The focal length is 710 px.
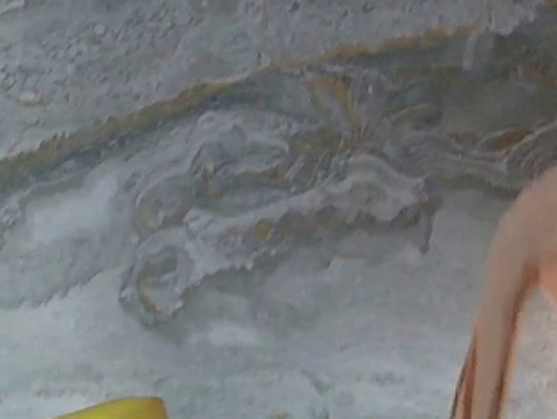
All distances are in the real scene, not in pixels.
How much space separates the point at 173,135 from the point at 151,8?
0.132 feet

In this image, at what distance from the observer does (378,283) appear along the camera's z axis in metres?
0.224

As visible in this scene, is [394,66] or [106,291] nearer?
[394,66]

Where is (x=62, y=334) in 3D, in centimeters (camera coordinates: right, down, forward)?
(-7.0, 4.1, 24.7)

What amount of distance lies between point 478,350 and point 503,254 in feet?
0.104

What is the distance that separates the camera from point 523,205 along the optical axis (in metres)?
0.212

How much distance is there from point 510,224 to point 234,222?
8.6 centimetres

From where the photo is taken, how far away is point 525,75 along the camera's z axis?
0.678 feet

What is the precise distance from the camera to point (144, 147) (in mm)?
233

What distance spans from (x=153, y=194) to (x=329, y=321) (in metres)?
0.069

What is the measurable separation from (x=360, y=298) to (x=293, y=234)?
0.029 m

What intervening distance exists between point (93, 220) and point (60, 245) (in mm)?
14

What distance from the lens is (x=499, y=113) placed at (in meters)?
0.210

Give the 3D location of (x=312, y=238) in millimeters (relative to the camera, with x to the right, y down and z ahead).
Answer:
(11, 9, 226)

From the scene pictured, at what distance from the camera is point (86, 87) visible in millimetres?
234

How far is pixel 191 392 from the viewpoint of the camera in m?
0.241

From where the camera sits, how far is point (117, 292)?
9.51 inches

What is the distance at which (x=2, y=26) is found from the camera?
0.237 metres

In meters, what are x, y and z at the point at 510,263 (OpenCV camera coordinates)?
(0.072, 0.017, 0.215)
